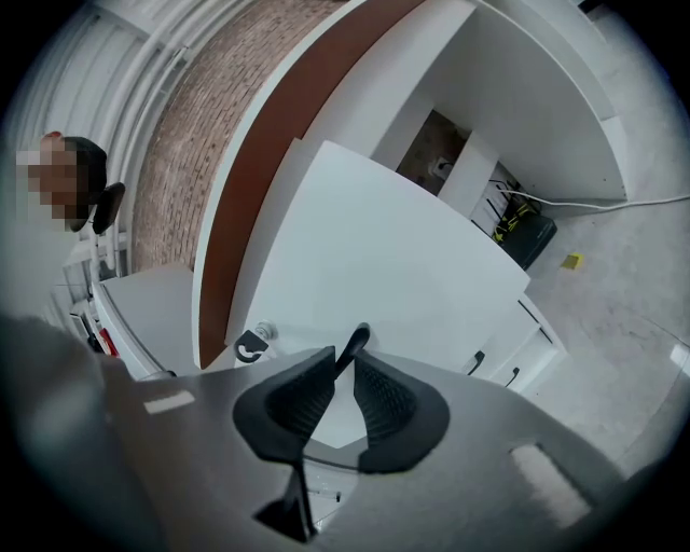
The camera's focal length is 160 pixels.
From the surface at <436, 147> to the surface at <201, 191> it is 1.22 m.
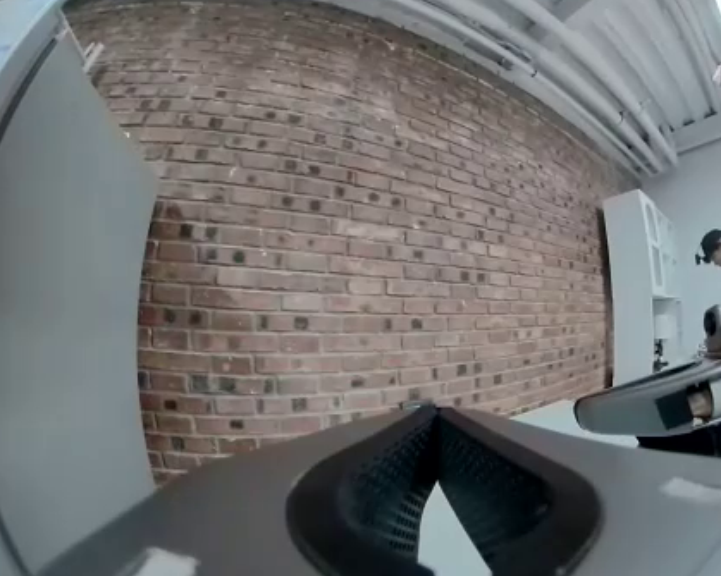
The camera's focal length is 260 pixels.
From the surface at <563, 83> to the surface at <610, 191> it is 0.91 m.
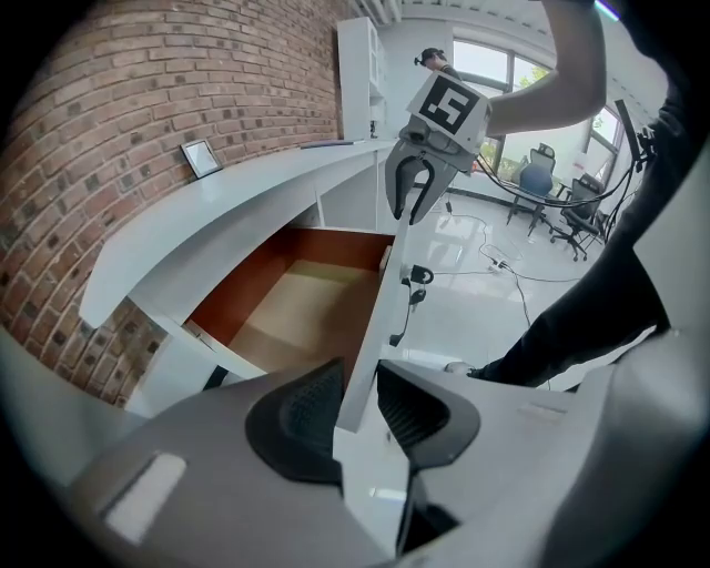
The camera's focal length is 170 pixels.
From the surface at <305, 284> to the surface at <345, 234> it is 0.12 m.
